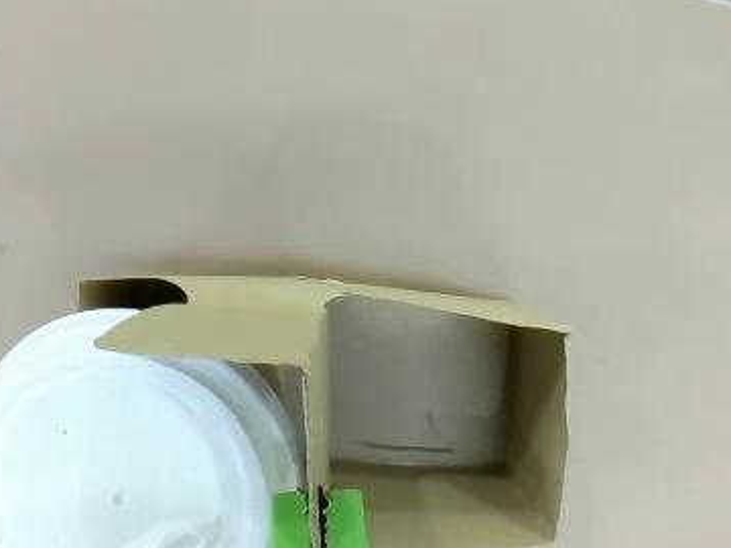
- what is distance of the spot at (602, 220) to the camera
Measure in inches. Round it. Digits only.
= 14
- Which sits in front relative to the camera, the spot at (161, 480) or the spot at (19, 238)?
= spot at (161, 480)
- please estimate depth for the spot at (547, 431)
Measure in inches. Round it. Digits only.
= 12
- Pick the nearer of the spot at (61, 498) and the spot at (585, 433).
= spot at (61, 498)
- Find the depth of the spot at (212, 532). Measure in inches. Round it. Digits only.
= 7
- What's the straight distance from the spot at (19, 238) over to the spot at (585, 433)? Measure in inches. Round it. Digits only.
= 12
